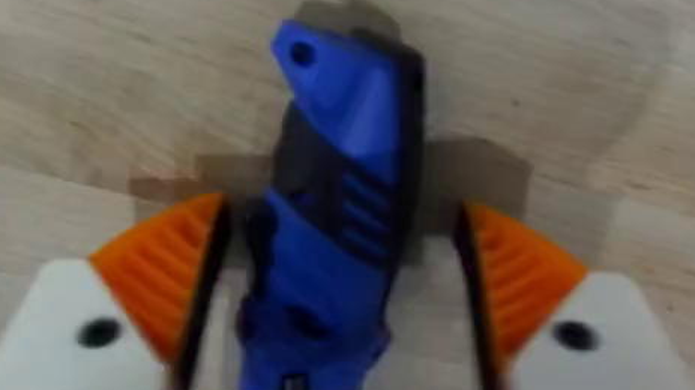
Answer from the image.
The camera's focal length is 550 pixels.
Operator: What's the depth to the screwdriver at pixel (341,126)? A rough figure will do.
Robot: The camera is 18 cm from the screwdriver at pixel (341,126).
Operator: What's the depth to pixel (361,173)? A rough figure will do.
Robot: The camera is 17 cm from pixel (361,173).
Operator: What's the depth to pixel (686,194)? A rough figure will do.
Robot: The camera is 21 cm from pixel (686,194).
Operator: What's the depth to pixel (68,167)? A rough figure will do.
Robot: The camera is 19 cm from pixel (68,167).
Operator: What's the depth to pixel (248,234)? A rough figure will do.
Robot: The camera is 20 cm from pixel (248,234).
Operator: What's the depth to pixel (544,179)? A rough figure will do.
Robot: The camera is 20 cm from pixel (544,179).
